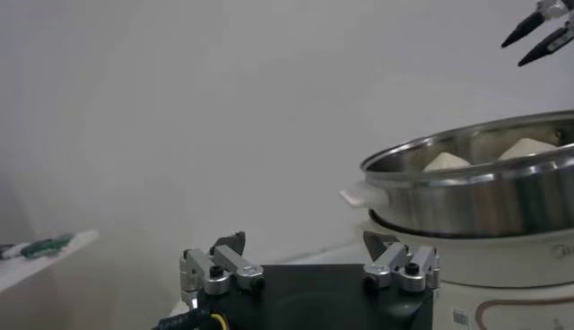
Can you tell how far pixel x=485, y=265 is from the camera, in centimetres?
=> 28.7
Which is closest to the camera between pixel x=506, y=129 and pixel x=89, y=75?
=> pixel x=506, y=129
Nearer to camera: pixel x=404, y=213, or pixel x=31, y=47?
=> pixel x=404, y=213
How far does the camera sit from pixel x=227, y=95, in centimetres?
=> 65.1
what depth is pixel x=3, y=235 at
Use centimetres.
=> 67.2
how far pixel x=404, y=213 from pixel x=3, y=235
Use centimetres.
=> 86.6
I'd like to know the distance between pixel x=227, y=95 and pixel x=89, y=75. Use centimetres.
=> 30.2
